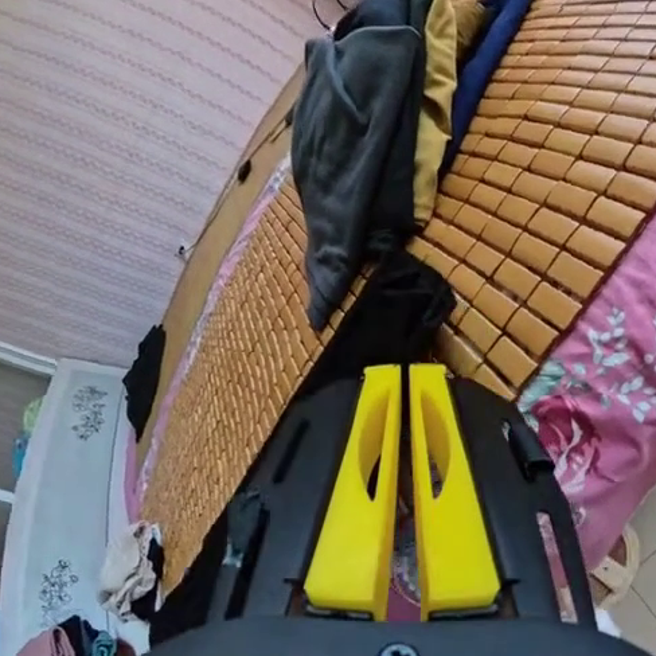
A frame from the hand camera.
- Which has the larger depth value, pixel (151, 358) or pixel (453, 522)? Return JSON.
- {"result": "pixel (151, 358)"}
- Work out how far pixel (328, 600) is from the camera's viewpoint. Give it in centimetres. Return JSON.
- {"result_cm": 5.5}
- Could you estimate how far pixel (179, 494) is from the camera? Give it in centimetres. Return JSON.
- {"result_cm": 87.5}
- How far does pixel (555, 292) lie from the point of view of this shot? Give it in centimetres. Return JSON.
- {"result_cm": 22.3}
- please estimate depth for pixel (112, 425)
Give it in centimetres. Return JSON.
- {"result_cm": 180.8}
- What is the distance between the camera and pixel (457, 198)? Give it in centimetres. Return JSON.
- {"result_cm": 34.3}
